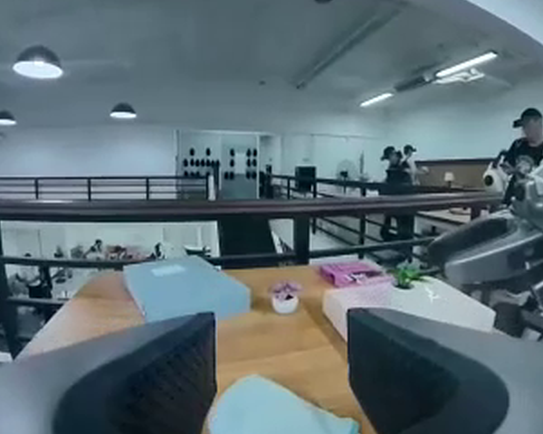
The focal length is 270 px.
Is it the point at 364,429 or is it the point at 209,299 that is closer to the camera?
the point at 364,429

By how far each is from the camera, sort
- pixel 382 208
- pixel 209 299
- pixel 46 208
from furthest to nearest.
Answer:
pixel 382 208 > pixel 46 208 > pixel 209 299

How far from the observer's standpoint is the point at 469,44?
329.6 centimetres

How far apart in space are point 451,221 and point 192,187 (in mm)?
5818

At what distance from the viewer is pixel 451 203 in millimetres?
1257

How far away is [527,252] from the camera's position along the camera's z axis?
0.19 m

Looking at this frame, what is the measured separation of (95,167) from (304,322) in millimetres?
6467

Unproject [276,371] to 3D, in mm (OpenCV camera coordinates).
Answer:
(7, 277, 464)

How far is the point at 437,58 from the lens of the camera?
400.6 centimetres

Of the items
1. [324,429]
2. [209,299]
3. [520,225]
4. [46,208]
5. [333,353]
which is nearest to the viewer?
[520,225]

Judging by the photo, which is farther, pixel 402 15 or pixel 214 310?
pixel 402 15

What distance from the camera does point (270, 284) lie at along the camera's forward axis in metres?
0.83

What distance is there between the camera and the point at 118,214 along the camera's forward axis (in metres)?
0.91

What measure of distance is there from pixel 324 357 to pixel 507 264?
0.39 meters

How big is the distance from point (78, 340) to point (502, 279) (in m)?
0.70

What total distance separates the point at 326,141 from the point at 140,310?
5597 mm

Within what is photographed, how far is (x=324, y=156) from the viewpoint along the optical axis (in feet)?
18.79

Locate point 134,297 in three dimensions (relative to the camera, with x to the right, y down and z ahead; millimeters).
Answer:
(-350, 214, 665)

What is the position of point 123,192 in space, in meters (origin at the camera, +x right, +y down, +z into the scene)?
(-3.371, -0.498, 5.826)

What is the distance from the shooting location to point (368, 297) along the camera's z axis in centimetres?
60.3

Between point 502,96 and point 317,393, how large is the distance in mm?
5783

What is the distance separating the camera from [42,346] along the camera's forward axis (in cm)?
44.1

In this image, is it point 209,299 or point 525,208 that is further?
point 209,299
